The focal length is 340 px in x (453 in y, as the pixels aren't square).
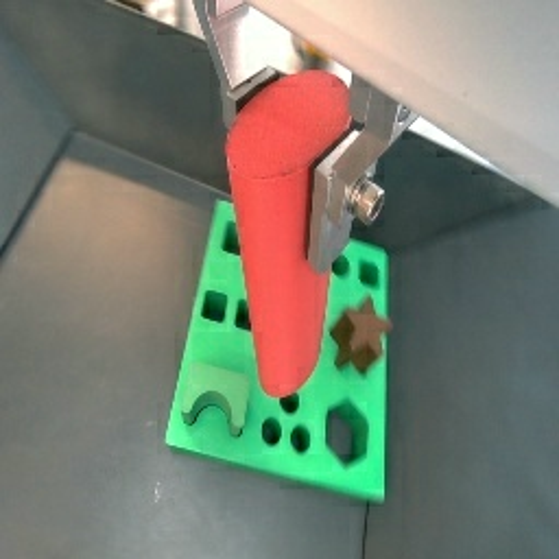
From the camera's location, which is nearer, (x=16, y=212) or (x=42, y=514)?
(x=42, y=514)

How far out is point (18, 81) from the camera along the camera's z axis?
44.7 cm

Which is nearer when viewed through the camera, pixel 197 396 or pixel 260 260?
pixel 260 260

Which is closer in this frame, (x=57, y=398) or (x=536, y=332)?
(x=536, y=332)

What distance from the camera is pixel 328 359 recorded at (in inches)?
15.46

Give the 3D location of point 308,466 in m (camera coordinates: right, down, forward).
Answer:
(0.037, 0.145, 0.350)

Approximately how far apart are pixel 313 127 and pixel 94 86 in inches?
17.37

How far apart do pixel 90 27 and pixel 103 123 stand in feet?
0.323

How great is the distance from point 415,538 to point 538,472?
4.81 inches

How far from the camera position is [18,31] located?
43.2 centimetres

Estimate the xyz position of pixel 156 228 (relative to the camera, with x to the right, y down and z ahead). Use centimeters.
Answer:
(-16.1, -5.3, 46.8)

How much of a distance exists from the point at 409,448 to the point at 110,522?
328 mm

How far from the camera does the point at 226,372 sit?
319 mm

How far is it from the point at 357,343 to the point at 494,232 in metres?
0.223

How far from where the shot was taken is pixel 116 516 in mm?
351

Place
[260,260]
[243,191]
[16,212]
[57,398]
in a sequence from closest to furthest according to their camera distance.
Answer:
[243,191] < [260,260] < [57,398] < [16,212]

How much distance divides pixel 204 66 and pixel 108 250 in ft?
0.705

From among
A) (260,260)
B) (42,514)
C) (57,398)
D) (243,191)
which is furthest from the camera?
(57,398)

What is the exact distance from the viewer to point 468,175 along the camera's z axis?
0.410m

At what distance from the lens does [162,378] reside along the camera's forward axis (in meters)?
0.404

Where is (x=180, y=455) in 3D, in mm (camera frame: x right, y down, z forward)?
(-104, 148, 379)

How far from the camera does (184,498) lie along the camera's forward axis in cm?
36.6

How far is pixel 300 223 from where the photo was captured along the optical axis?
135mm
